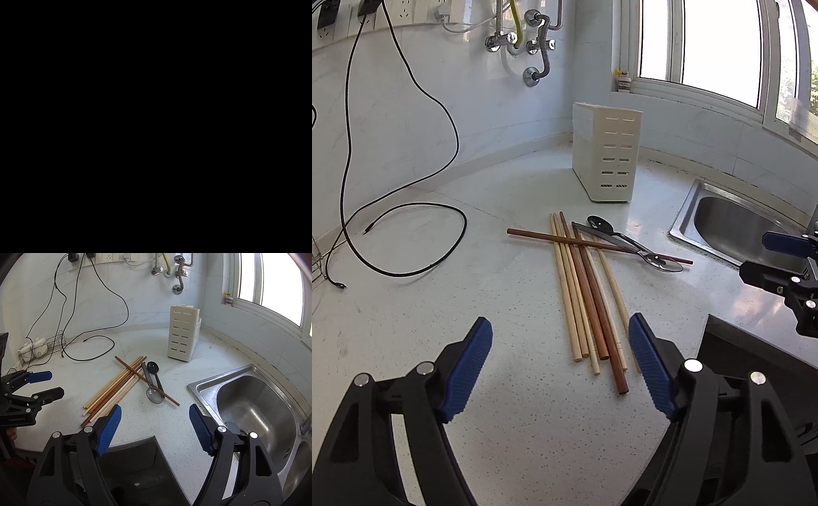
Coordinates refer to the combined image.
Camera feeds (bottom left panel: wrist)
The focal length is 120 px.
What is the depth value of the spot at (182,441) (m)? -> about 0.179 m
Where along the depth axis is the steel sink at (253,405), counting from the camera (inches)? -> about 14.6 in
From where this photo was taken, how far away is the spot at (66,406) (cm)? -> about 21.9 cm
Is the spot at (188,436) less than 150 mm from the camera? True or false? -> false
